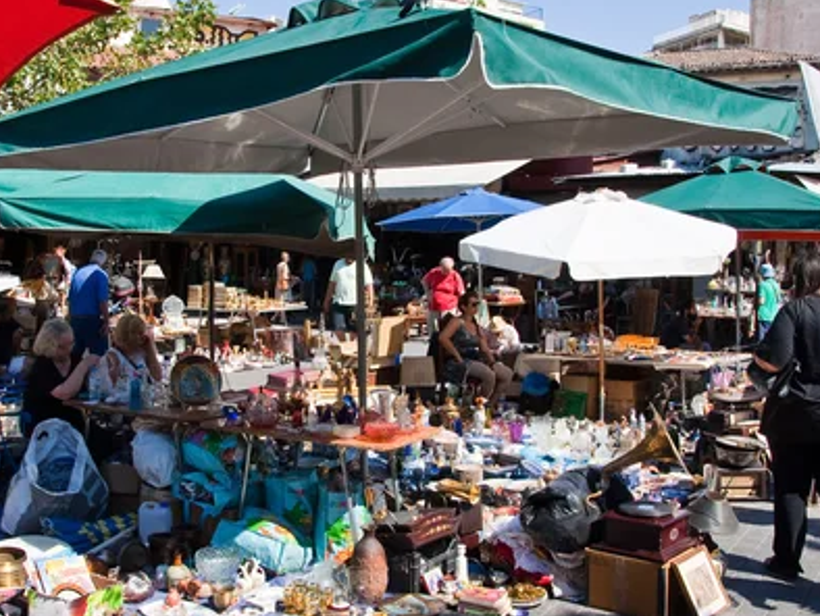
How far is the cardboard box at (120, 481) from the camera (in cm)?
621.9
